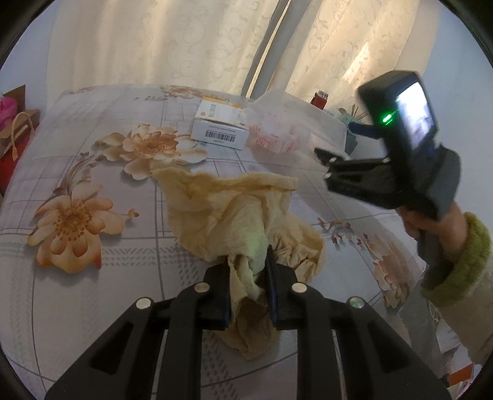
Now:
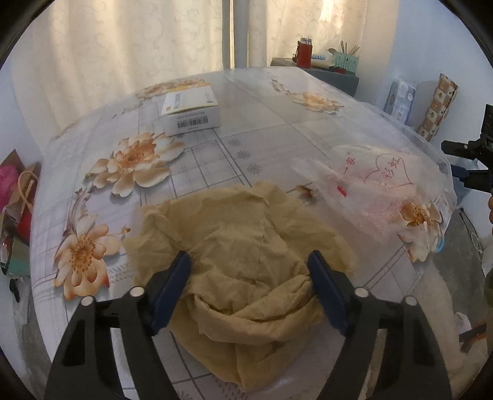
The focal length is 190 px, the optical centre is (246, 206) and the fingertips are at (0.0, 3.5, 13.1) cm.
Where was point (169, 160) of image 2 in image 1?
[190, 162]
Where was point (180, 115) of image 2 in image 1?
[212, 124]
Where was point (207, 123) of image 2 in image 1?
[233, 142]
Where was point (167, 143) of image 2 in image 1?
[189, 145]
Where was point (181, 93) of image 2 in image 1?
[216, 104]
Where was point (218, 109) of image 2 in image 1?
[247, 133]
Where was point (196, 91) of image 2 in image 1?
[230, 109]
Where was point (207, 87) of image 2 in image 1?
[242, 109]
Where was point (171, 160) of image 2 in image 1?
[193, 163]
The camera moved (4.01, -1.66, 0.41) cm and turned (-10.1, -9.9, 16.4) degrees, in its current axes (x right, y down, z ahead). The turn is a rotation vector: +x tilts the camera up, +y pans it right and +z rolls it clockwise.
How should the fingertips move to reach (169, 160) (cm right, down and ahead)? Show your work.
Match in image 1: (190, 162)
Lens distortion: too large to triangulate
Depth ≈ 18.7 cm
Right of the camera ≈ -8.3 cm
Down from the camera ≈ -4.9 cm
Offset = (right, down, depth) − fingertips = (-8.3, -4.9, 18.7) − (0.0, 3.5, 13.1) = (-8.3, -8.4, 5.6) cm
Would closing now pinch that exact spot? no
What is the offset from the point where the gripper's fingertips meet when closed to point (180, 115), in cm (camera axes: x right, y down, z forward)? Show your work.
Match in image 1: (212, 124)
Lens distortion: too large to triangulate
Depth ≈ 19.5 cm
Right of the camera ≈ -7.8 cm
Down from the camera ≈ -10.7 cm
Offset = (right, down, depth) − fingertips = (-7.8, -10.7, 19.5) − (0.0, 3.5, 13.1) = (-7.8, -14.2, 6.4) cm
Would closing now pinch that exact spot? no
